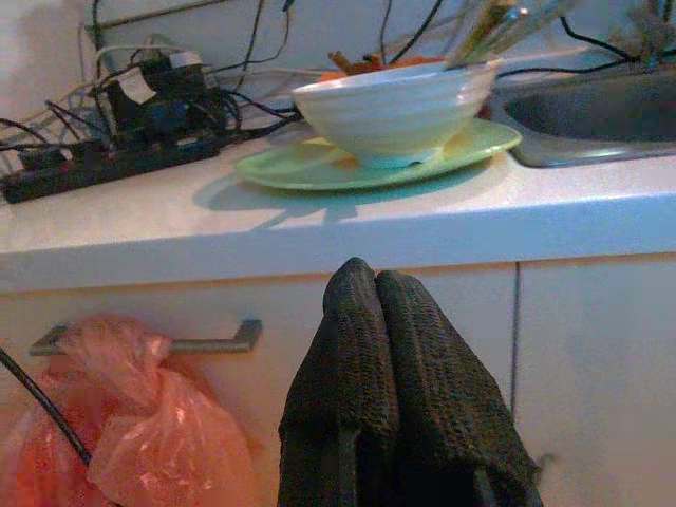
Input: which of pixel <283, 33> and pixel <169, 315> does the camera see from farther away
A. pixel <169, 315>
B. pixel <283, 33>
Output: B
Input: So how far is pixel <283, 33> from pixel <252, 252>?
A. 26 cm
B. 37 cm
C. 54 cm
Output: C
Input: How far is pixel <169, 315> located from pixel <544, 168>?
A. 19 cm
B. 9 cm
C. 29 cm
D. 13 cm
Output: C
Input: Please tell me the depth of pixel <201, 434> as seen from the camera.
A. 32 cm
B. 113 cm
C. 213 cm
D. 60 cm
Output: A
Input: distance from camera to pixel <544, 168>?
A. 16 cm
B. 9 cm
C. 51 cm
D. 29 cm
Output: D
